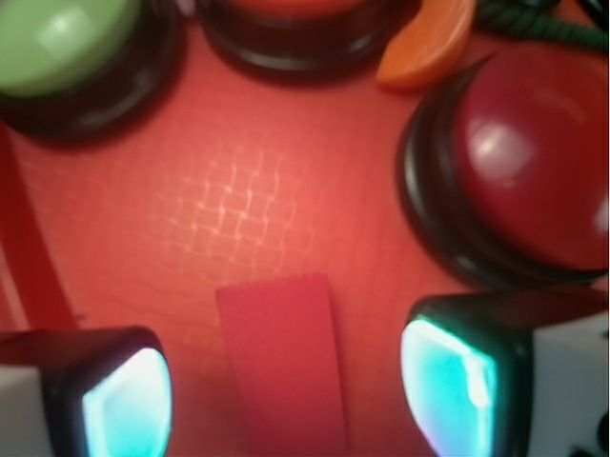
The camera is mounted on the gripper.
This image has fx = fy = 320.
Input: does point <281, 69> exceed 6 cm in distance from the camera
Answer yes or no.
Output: Yes.
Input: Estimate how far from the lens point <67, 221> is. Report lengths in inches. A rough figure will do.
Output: 5 in.
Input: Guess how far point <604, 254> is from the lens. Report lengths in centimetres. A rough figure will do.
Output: 8 cm.
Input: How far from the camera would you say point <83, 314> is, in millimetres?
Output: 110 mm.
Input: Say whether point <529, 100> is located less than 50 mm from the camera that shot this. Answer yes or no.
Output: No.
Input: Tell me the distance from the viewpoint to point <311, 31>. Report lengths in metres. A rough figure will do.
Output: 0.11 m.
